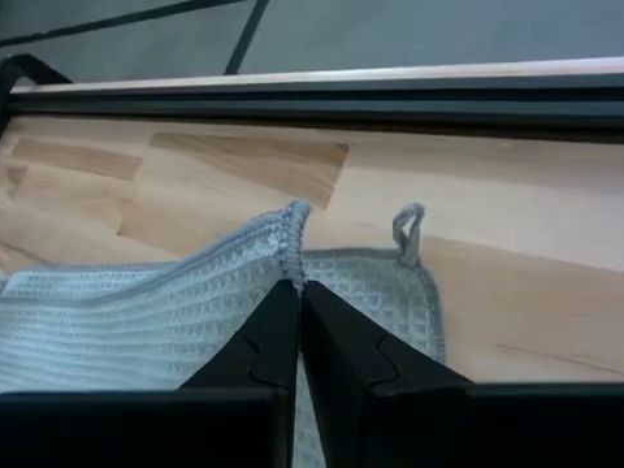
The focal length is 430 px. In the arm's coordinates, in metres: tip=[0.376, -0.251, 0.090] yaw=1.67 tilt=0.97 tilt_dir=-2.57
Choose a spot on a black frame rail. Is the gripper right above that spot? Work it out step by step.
Black frame rail: pixel (615, 108)
Going straight down, the gripper lands at: (414, 360)
Offset right in the picture ≈ 0.093 m
Offset up in the picture ≈ 0.082 m
Picture right, in the arm's axes = (cos(yaw), sin(yaw)) = (cos(1.67), sin(1.67)) = (-0.099, 0.995)
Picture up, in the arm's axes = (-sin(yaw), cos(yaw)) = (-0.995, -0.099)
Move = offset right × picture right + offset up × picture up = 0.093 × (-0.099, 0.995) + 0.082 × (-0.995, -0.099) = (-0.091, 0.084) m
Target = tip + move = (0.376, -0.251) + (-0.091, 0.084) = (0.285, -0.167) m
Distance to move = √((-0.091)² + 0.084²) = 0.124 m
Lined up (within 0.02 m)? 0.124 ≥ 0.02, so no
